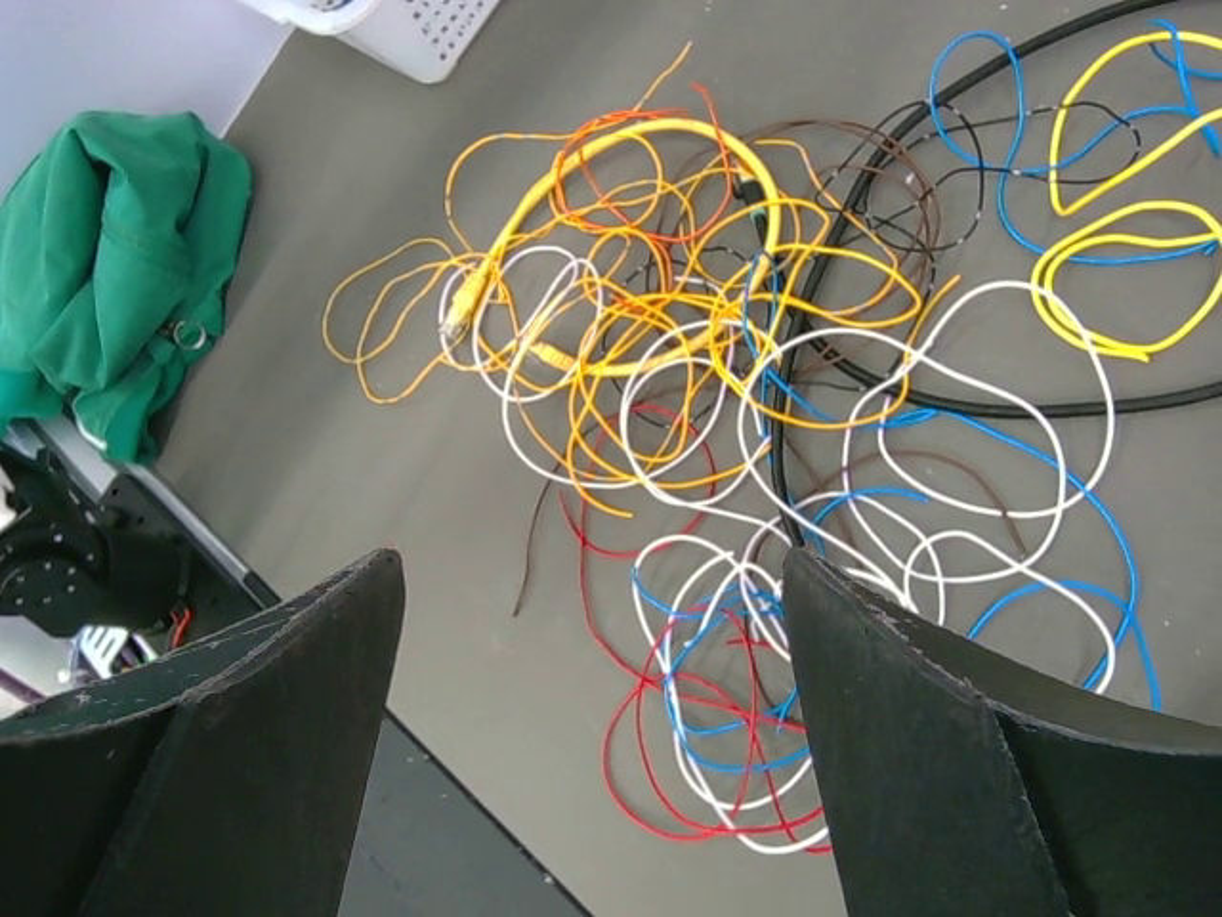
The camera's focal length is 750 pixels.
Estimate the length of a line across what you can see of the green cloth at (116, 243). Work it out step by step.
Actual span: about 22.3 cm
Edge pixels: (78, 424), (143, 117)
Apparent span = sqrt((143 - 78)^2 + (424 - 117)^2) = 314 px
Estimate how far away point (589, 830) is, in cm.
37.2
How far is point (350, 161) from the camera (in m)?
0.55
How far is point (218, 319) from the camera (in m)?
0.55
